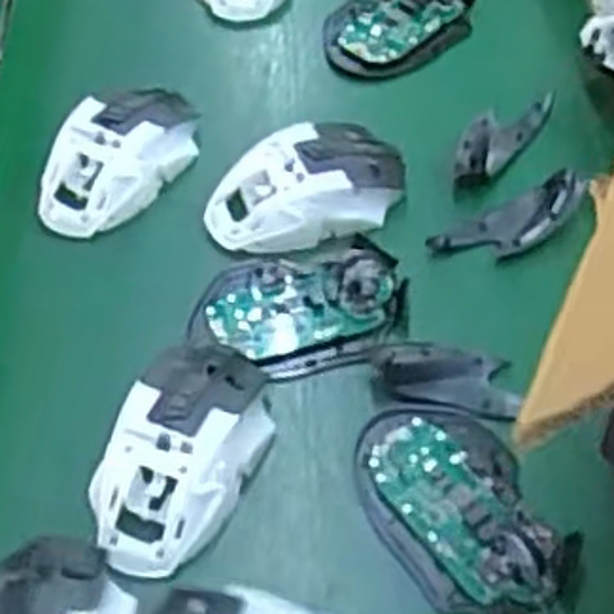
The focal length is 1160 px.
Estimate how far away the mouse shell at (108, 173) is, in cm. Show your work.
Opposite edges: (42, 226), (178, 93)
True size: about 11.2 cm
Apparent size = sqrt((178 - 42)^2 + (226 - 93)^2) = 190 px
Depth = focal length * true size / apparent size = 1160 * 11.2 / 190 = 68.4 cm
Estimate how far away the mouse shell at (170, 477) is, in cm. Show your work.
Opposite edges: (233, 352), (120, 575)
True size: about 11.9 cm
Apparent size = sqrt((233 - 120)^2 + (575 - 352)^2) = 250 px
Depth = focal length * true size / apparent size = 1160 * 11.9 / 250 = 55.2 cm
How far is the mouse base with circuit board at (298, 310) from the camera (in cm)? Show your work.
Opposite edges: (188, 333), (407, 295)
True size: about 11.7 cm
Apparent size = sqrt((407 - 188)^2 + (333 - 295)^2) = 222 px
Depth = focal length * true size / apparent size = 1160 * 11.7 / 222 = 61.1 cm
